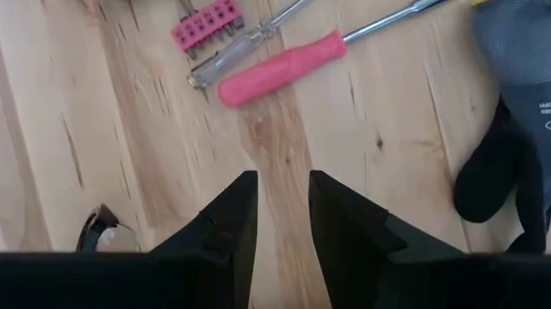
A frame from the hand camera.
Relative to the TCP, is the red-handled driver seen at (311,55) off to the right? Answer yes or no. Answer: yes
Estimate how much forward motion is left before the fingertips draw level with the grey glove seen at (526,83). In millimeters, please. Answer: 87 mm
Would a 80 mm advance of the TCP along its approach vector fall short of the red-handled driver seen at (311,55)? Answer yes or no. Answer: yes
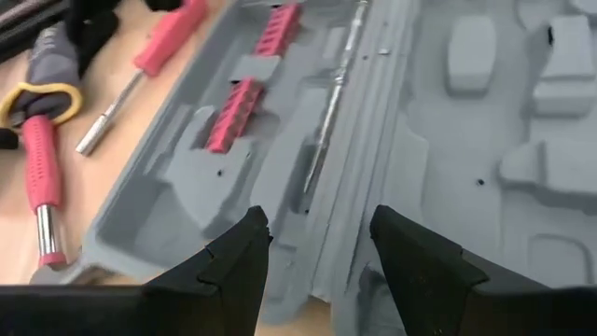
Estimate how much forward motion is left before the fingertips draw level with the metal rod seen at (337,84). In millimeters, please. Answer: 80 mm
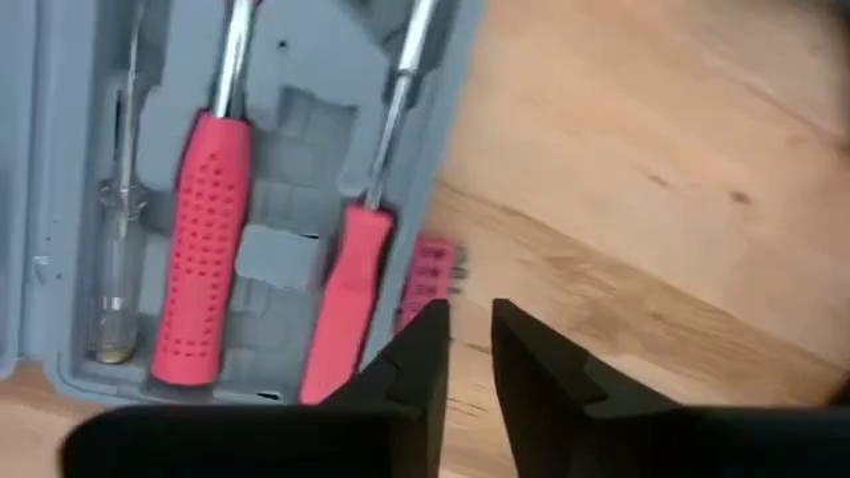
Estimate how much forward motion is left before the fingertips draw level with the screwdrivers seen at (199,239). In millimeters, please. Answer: 48 mm
